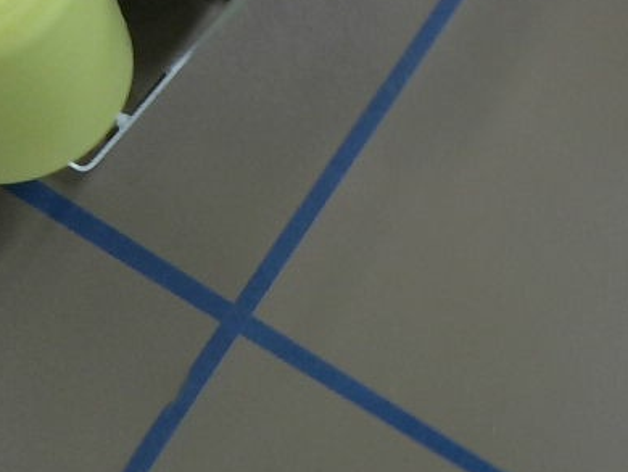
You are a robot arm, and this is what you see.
The surface at 504,60 appears at a camera distance of 14.8 inches.
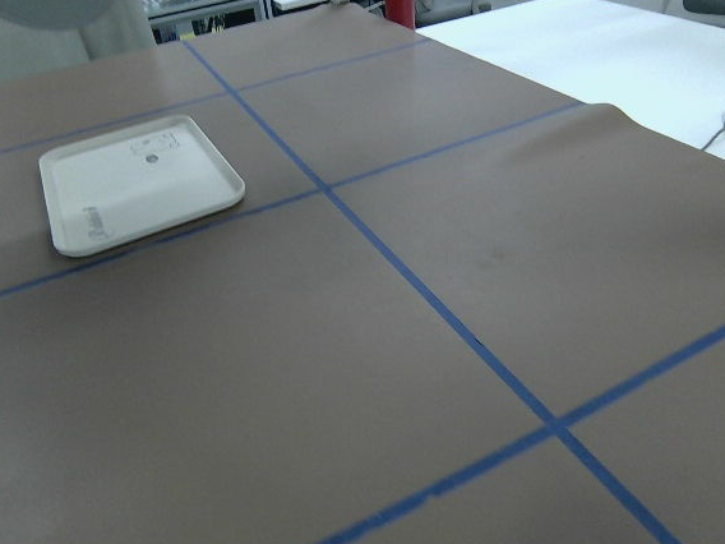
The surface at 573,121 appears at a camera distance of 30.7 inches.
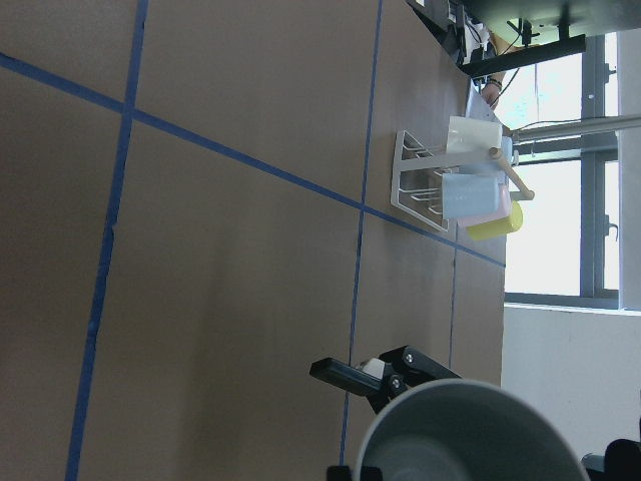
The surface at 211,291 appears at a camera distance of 18.8 inches.
